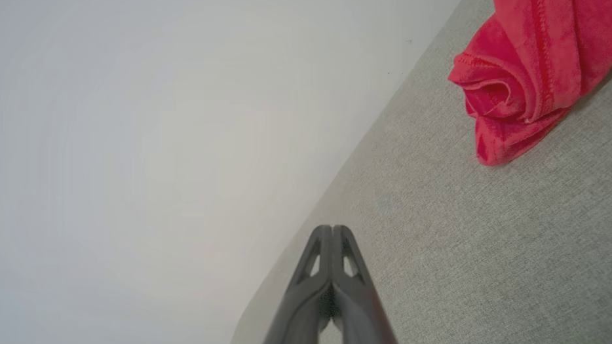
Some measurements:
Prompt: Tell me the distance from the camera to the point at 60,172.
Response: Roughly 66.0 centimetres

Prompt: what is distance between the point at 60,172 and the point at 479,88
Response: Roughly 75.6 centimetres

Prompt: The point at 559,76 is how far from the camera?
Response: Roughly 15.3 centimetres

Prompt: Please report the distance between the lens and the point at 479,88.
Response: Roughly 19.5 centimetres

Prompt: dist the point at 495,179 to the point at 455,110?
Response: Roughly 8.6 centimetres

Prompt: Who's closer to the camera, the point at 436,67 or the point at 455,110?
Response: The point at 455,110

